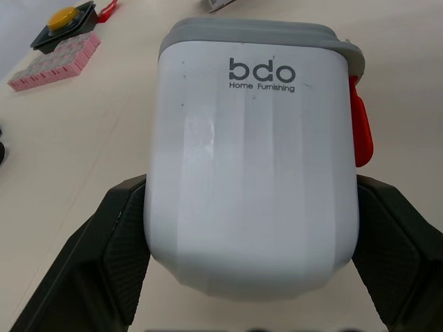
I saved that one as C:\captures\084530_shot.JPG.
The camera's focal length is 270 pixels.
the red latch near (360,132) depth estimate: 9.4cm
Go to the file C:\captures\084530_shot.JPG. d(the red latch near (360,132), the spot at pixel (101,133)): 26.2cm
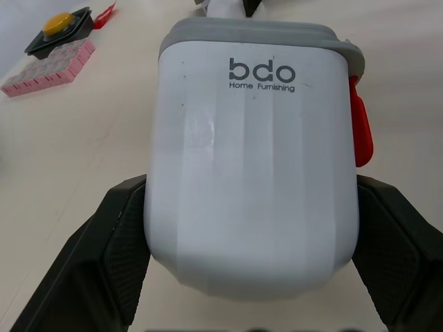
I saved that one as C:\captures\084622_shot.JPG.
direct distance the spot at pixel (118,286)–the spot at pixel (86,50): 46.8cm
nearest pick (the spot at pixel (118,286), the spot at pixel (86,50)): the spot at pixel (118,286)
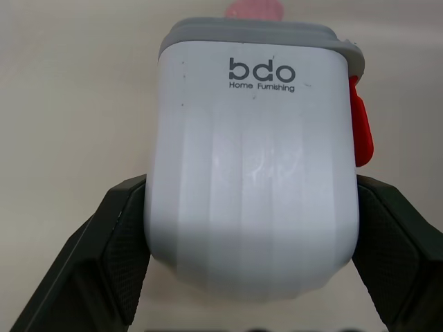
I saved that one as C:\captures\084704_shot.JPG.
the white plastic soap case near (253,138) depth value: 7.3cm
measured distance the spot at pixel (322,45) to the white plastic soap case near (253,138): 3.8cm
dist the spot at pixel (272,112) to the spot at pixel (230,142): 1.5cm
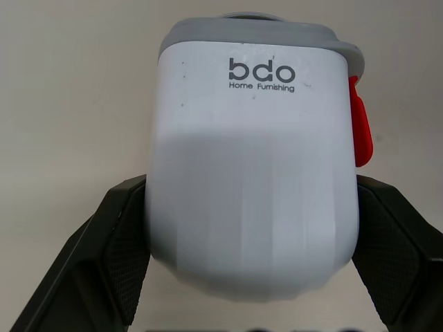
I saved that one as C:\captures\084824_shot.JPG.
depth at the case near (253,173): 7.0cm
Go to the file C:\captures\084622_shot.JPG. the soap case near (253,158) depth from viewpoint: 7.1cm
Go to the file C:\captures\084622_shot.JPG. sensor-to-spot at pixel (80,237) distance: 6.1cm
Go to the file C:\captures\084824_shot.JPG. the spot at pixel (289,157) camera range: 7.2cm
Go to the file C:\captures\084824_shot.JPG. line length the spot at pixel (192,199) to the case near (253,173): 1.7cm
